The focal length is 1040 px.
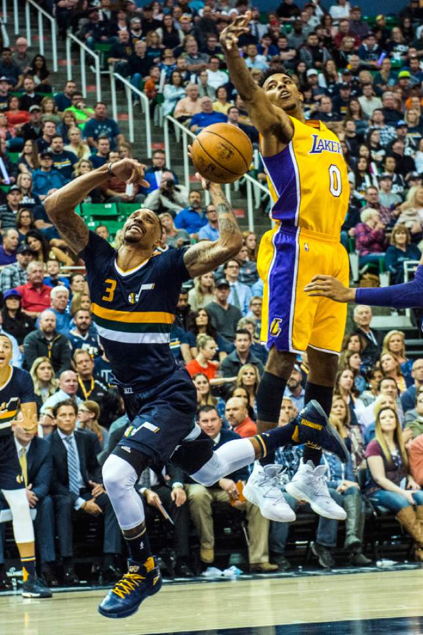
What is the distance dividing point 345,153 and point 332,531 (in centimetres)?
911

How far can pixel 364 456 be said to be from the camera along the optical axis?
12000 mm

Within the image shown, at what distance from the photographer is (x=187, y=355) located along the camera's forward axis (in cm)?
1300

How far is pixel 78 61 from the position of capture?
2041 cm

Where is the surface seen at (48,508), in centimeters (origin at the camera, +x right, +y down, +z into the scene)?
(-163, 191, 1045)

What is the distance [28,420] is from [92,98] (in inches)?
429

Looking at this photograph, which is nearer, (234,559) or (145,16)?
(234,559)

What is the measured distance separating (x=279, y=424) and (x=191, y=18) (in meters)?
12.3

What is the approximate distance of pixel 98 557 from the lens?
10.9 meters

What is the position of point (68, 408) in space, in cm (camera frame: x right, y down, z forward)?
(-150, 95, 1091)

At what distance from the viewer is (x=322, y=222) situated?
7.32m

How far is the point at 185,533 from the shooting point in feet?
35.6

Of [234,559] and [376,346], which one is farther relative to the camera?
[376,346]

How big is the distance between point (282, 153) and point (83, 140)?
34.6 ft

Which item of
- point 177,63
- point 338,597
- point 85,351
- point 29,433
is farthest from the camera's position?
point 177,63

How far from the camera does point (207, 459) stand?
7.18m

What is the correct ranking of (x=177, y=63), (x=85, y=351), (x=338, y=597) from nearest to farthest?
(x=338, y=597)
(x=85, y=351)
(x=177, y=63)

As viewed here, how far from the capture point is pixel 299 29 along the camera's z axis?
74.4 ft

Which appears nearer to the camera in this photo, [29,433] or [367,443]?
[29,433]

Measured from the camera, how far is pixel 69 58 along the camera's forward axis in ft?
65.1

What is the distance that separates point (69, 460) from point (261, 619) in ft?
13.9

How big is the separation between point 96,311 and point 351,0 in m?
20.4

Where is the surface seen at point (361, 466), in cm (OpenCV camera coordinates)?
(171, 170, 1195)
